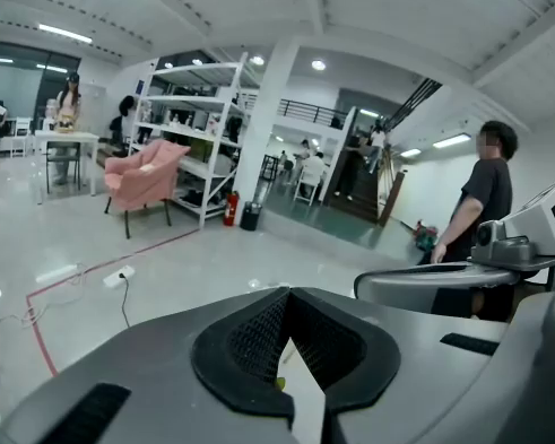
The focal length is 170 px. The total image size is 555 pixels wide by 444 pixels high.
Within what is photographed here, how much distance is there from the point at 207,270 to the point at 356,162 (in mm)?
3572

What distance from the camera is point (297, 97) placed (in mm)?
6162

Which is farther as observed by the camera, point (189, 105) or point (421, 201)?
point (421, 201)

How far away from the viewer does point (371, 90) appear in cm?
506.5

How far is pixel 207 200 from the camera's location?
182.5 cm

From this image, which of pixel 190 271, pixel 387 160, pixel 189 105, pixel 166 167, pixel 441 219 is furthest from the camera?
pixel 387 160

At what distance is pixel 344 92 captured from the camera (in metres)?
5.68

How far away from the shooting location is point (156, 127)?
186.5 centimetres

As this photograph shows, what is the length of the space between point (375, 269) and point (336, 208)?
6.399 ft

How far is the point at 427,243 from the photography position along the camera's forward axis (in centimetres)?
250.9

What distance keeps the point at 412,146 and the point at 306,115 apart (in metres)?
4.28

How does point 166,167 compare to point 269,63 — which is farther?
point 269,63

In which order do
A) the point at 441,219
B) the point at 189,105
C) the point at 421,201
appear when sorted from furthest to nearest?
the point at 421,201 → the point at 441,219 → the point at 189,105

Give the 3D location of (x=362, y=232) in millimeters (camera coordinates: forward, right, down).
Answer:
(2571, 1356, 181)

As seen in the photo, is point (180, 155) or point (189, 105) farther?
point (189, 105)

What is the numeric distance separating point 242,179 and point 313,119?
5890 millimetres

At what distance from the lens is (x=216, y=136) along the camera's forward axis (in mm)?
1593

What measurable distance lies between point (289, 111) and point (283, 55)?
5551 mm

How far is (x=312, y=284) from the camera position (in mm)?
1536

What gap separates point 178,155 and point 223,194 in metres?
0.88

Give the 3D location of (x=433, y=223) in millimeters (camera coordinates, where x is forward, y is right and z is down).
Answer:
(3097, 3584, 104)

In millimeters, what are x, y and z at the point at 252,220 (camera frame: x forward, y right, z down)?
(2162, -315, -12)

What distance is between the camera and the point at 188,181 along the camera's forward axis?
2.51 m
